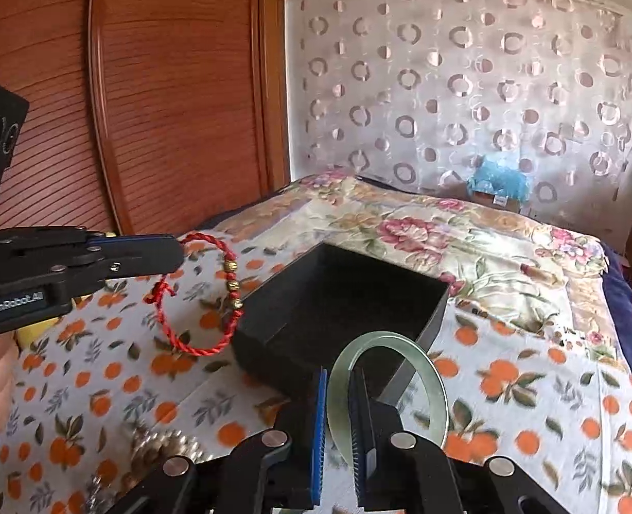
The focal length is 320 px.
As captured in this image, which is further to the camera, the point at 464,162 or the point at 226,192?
the point at 464,162

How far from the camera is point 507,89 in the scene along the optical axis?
1426 millimetres

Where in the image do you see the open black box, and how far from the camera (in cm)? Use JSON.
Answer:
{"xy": [340, 303], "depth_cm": 29.6}

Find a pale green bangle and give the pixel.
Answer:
[386, 390]

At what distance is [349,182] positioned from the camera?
1.436 meters

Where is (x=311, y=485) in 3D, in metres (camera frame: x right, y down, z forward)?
(-0.002, 0.054, 0.062)

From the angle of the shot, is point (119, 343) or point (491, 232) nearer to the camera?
point (119, 343)

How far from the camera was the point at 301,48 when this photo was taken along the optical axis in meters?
1.910

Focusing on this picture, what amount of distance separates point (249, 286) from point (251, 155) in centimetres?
107.6

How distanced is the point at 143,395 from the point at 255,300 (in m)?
0.131

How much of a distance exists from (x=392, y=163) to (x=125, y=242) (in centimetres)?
207.6

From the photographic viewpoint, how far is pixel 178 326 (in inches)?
11.63

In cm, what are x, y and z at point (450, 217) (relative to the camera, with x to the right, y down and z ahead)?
(52.7, -16.9, 117.2)

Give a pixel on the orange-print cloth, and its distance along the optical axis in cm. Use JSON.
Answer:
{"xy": [546, 416], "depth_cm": 17.3}

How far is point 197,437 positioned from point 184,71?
3.584ft

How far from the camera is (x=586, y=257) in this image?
882mm

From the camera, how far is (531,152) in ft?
4.978

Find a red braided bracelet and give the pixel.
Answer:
(196,292)

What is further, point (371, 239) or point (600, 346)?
point (371, 239)

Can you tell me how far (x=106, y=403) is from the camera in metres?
0.214

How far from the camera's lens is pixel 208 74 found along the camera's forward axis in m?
0.970
